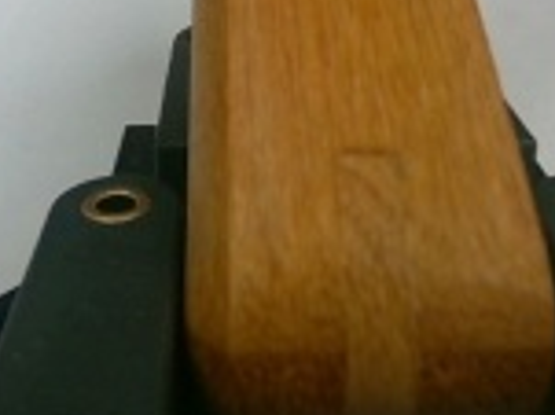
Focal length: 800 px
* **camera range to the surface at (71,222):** 8.0 cm
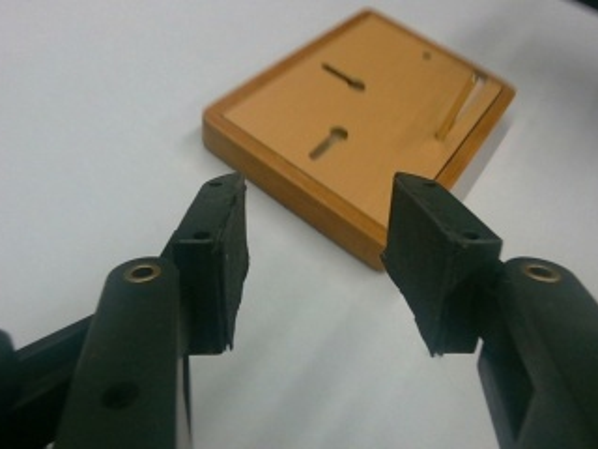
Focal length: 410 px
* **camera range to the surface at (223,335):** 8.6 cm
